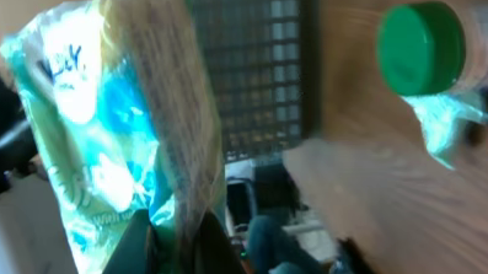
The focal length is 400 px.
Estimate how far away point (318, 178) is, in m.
0.680
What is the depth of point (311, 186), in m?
0.719
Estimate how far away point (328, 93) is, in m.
0.604
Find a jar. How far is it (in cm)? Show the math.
Location: (451, 48)
Edges: (448, 1), (455, 93)
Span in the image = sqrt((455 - 448)^2 + (93 - 1)^2) = 92 px
Physical span: about 6.4 cm
Depth = focal length * physical span / span in the image = 400 * 6.4 / 92 = 27.8 cm
